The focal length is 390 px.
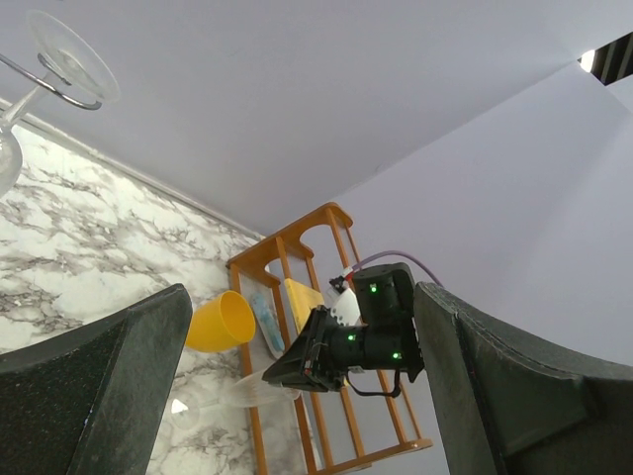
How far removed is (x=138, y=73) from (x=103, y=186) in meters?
0.210

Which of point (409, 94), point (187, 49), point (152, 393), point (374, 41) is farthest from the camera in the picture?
point (409, 94)

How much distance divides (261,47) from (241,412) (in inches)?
26.16

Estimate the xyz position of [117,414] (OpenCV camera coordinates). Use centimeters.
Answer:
(-5.0, 4.2, 9.5)

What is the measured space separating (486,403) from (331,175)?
3.194 ft

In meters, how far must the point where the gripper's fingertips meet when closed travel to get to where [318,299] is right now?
0.728

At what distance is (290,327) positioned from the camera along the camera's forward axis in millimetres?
985

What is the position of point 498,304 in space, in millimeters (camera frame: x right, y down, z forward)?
(387, 133, 835)

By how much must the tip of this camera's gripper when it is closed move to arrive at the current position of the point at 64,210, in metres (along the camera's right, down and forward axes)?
(-0.394, -0.069, 0.454)

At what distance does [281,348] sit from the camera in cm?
92.7

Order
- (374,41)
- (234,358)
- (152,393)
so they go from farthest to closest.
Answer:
(234,358) > (374,41) > (152,393)

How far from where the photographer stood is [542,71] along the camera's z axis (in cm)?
91.8

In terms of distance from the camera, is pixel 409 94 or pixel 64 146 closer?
pixel 64 146

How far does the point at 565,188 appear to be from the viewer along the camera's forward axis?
83.2cm

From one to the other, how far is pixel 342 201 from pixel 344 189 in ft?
0.113

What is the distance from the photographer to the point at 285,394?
0.558 metres

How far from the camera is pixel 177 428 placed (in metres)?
0.596

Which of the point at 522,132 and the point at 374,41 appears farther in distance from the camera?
the point at 522,132

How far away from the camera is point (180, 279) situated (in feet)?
2.504

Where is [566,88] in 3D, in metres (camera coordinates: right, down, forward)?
(0.573, -0.359, 0.892)

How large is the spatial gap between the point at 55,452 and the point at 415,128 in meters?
0.994

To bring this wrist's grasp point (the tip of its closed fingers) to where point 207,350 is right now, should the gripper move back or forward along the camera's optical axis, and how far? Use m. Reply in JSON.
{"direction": "forward", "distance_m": 0.432}

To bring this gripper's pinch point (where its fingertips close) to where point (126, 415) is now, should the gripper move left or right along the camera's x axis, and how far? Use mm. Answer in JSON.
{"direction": "left", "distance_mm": 43}

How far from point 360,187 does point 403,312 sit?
2.273ft

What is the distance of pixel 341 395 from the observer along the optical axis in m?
0.778

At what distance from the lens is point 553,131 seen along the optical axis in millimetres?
881

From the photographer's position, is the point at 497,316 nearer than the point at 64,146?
No
